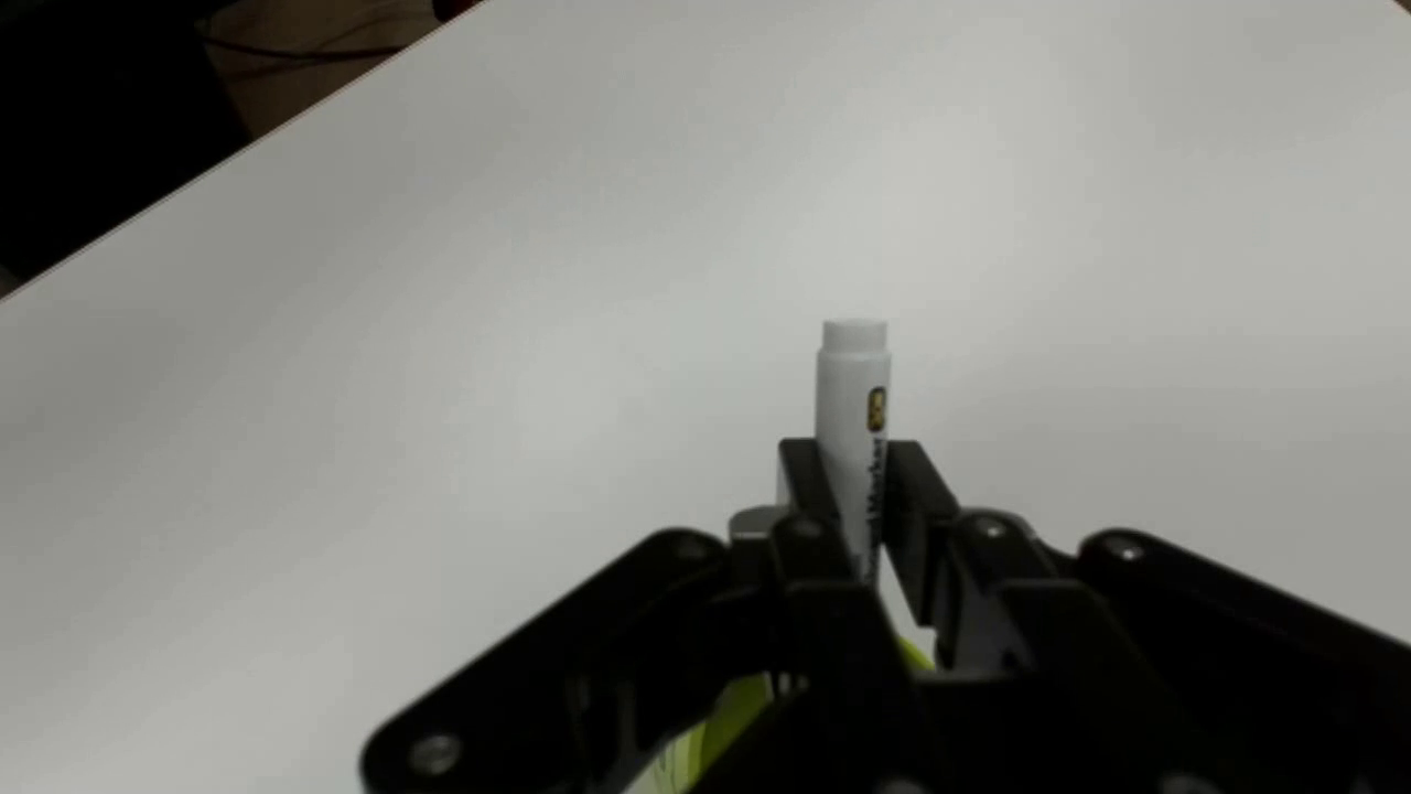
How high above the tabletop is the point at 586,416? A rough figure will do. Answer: 0 in
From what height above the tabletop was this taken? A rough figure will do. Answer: 13 in
